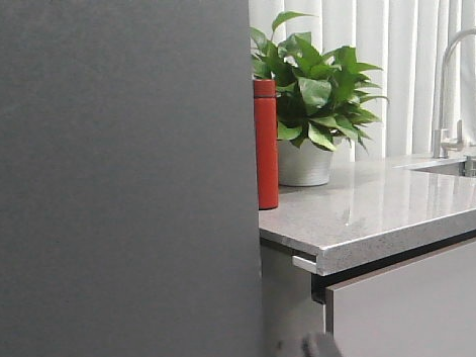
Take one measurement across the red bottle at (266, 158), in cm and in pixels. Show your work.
Real size ≈ 23.6 cm
Edges: (264, 80), (268, 208)
Apparent size = √((268 − 264)² + (208 − 80)²) = 128 px
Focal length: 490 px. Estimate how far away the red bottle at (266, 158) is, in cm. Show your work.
Depth = focal length × real size / apparent size = 490 × 23.6 / 128 = 90.3 cm
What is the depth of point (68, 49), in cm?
40.5
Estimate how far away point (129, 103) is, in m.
0.45
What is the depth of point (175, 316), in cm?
51.9
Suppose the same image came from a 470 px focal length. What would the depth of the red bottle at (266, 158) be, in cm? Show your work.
Depth = focal length × real size / apparent size = 470 × 23.6 / 128 = 86.7 cm
